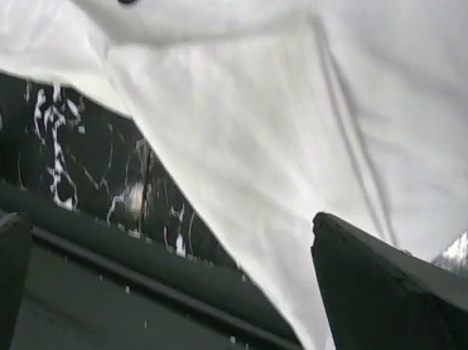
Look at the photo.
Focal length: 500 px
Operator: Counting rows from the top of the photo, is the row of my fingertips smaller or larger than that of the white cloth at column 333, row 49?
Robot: larger
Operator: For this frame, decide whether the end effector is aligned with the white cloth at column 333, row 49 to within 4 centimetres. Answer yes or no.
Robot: no
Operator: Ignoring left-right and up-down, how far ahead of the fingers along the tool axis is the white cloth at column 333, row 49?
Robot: approx. 11.8 centimetres
